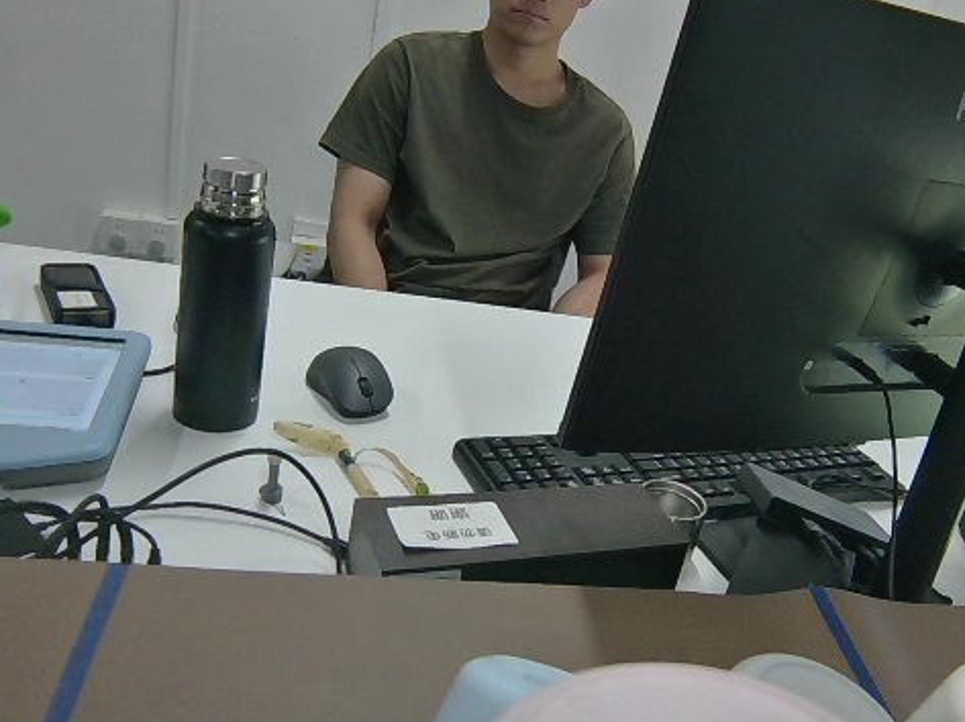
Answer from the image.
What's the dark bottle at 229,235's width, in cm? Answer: 7 cm.
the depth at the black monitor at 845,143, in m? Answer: 0.59 m.
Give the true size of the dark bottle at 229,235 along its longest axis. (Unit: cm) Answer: 23 cm.
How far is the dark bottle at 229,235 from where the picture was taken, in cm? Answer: 74 cm.
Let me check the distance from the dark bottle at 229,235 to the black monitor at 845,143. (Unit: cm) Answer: 47 cm.
